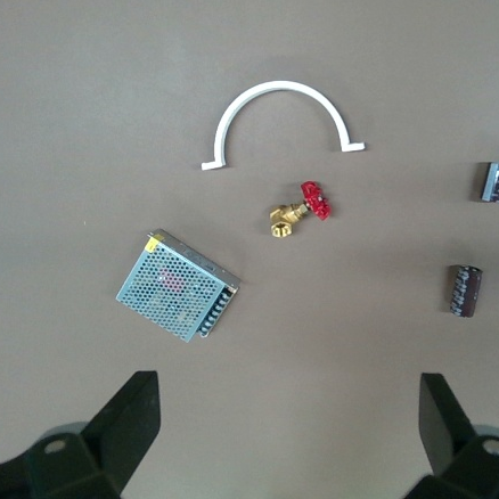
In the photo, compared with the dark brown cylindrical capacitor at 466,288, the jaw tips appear lower.
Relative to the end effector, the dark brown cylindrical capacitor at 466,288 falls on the right.
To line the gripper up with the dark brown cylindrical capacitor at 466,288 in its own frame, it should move 7.8 in right and 1.8 in down.
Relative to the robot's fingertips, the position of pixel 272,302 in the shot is higher.
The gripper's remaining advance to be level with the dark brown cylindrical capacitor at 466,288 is 15.3 in.
